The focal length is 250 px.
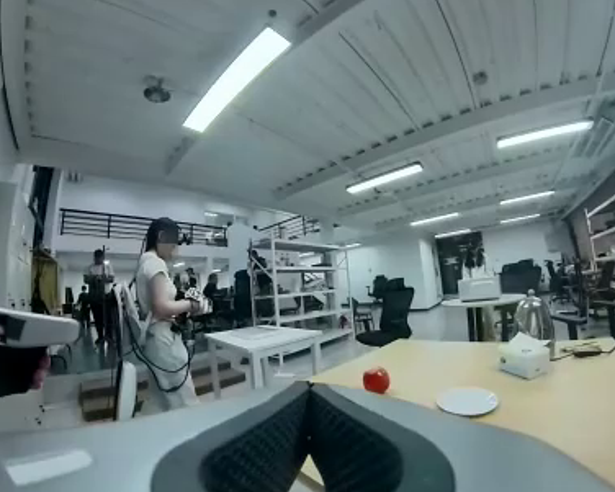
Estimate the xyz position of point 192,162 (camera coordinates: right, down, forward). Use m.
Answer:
(-1.570, -1.152, 3.151)

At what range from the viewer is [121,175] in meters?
2.74

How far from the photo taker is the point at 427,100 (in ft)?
7.42

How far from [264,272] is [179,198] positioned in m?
5.69

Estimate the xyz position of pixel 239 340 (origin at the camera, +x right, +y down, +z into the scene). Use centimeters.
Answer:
(-45.8, 63.2, 155.4)

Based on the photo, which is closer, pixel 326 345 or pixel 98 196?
pixel 326 345

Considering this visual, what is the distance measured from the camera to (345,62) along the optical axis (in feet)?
6.01

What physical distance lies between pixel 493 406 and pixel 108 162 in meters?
3.95

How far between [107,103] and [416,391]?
3.09 metres

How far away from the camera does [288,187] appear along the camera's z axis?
4212mm

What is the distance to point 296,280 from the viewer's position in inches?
174.95

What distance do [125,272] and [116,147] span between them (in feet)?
19.05

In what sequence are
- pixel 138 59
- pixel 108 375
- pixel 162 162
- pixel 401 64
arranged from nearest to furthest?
pixel 138 59
pixel 401 64
pixel 108 375
pixel 162 162

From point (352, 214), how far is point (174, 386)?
4.77 m

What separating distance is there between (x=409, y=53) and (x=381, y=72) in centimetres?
30.2

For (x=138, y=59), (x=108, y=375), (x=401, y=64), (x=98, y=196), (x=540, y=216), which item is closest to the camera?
(x=138, y=59)

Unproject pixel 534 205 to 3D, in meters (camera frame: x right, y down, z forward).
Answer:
(4.785, -0.945, 4.125)

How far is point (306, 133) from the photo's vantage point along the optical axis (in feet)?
9.22

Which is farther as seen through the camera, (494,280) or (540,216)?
(540,216)

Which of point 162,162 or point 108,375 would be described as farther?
point 162,162

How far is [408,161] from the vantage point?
3584 millimetres

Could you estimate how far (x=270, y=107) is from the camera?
91.34 inches

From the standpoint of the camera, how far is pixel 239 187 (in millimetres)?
3923
